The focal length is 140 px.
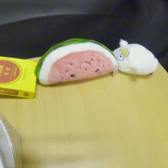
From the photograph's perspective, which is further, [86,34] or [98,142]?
[86,34]

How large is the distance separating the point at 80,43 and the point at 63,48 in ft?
0.218

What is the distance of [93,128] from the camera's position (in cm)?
40.0

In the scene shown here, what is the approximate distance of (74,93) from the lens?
0.492m

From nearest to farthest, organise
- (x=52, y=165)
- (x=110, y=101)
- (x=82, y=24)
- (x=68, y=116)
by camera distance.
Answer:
1. (x=52, y=165)
2. (x=68, y=116)
3. (x=110, y=101)
4. (x=82, y=24)

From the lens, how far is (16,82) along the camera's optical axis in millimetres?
426

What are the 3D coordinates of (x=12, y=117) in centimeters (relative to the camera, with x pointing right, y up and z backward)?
(-21.9, -11.8, -38.9)

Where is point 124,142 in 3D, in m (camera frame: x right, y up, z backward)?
(0.136, -0.173, -0.379)

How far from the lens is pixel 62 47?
455mm

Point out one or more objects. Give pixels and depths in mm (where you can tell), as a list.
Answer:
- yellow book (0, 74): 421 mm
- bare wooden tabletop (115, 140): 380 mm
- watermelon-slice plush (75, 62): 461 mm
- small white plush (135, 59)

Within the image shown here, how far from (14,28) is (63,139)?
58.9 cm

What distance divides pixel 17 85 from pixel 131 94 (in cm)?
41.1

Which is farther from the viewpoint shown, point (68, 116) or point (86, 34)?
point (86, 34)

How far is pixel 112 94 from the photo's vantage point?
51.1 centimetres

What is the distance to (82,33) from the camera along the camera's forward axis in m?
0.731

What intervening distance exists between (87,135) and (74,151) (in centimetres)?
6.4

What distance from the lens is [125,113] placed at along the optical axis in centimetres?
45.4

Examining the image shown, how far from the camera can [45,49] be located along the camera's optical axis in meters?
0.725
